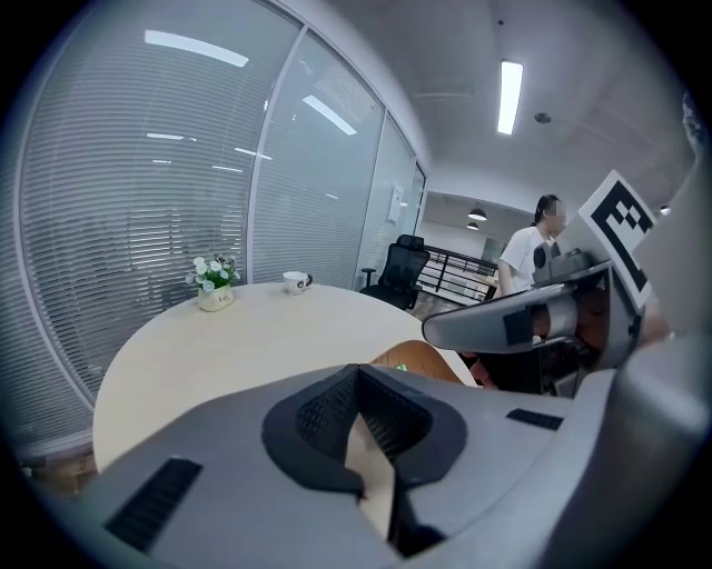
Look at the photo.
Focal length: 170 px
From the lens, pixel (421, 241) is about 182.8 centimeters away.
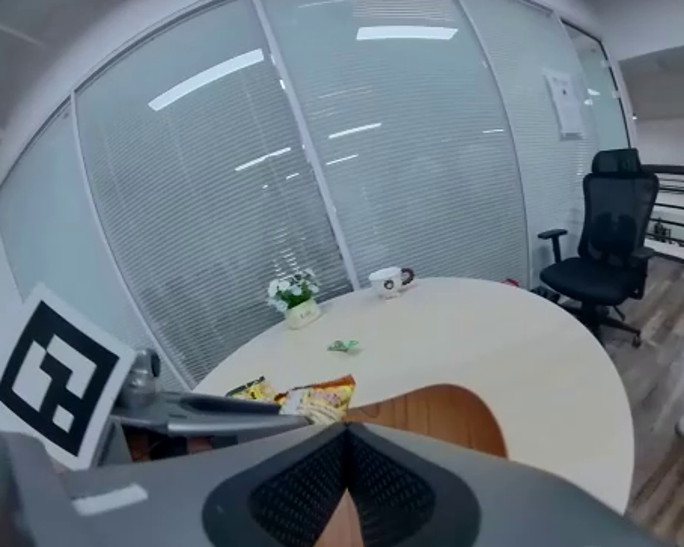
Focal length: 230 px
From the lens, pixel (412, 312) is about 57.8 centimeters away.
